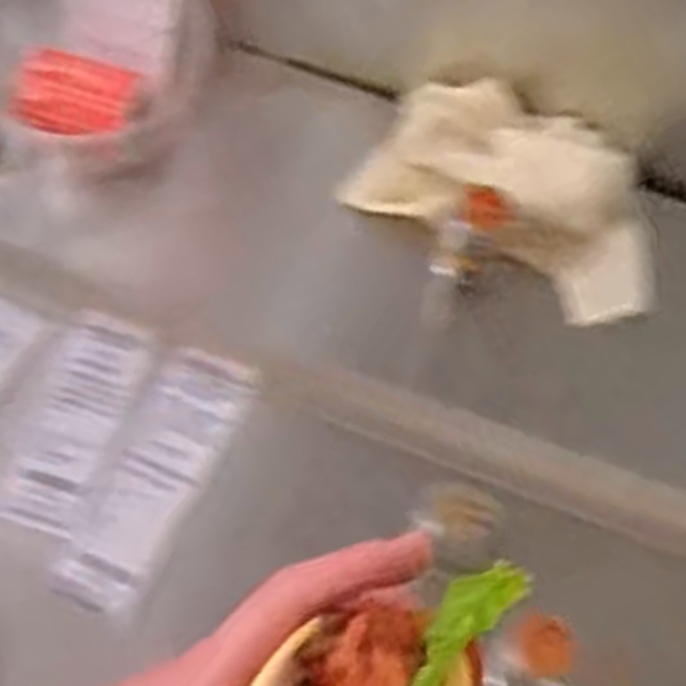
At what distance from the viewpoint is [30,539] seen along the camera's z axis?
741 mm

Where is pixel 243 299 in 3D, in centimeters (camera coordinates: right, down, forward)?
(-7.5, -3.2, 88.3)

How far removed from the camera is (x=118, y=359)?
792mm

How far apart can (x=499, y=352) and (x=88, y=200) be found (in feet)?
0.998

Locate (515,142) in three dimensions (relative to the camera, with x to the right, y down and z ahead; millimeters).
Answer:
(115, -135, 815)

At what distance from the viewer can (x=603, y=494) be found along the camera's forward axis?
772mm

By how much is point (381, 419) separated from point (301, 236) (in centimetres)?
16.1

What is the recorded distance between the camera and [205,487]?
75.7cm

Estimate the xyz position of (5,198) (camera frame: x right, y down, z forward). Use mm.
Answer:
(-240, -103, 830)

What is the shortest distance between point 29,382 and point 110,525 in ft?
0.377

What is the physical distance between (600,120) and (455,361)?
200 millimetres

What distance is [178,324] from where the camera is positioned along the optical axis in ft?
2.912

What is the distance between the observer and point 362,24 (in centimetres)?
82.4

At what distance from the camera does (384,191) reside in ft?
2.727

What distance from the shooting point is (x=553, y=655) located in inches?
25.72

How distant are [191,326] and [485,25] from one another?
30.0 centimetres

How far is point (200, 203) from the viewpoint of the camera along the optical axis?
2.755ft
